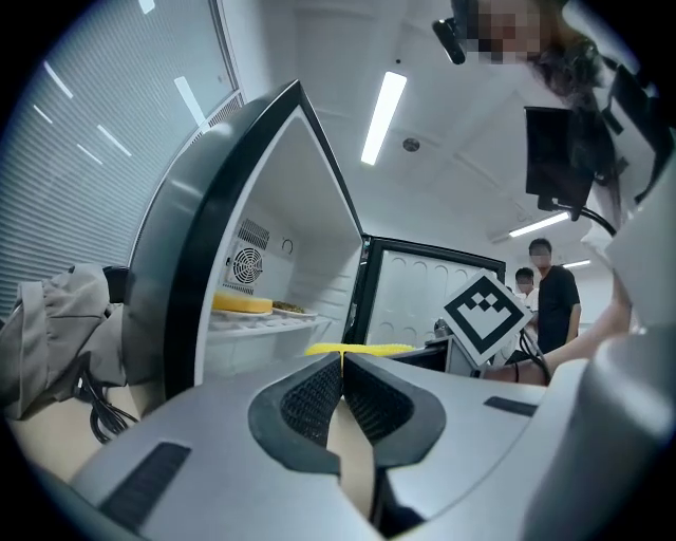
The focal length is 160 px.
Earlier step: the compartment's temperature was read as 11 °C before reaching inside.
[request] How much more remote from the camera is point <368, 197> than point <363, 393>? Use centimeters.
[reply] about 272.8 centimeters
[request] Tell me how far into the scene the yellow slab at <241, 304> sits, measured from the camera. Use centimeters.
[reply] about 18.6 centimeters
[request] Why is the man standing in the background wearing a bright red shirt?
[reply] His shirt is black, not red.
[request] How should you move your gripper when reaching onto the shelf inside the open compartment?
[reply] Slowly, clear of the walls and door
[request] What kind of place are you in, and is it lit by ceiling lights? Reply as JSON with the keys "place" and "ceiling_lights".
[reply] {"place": "indoor room", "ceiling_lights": true}
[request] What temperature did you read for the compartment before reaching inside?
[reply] The compartment's temperature was read as 11 °C.
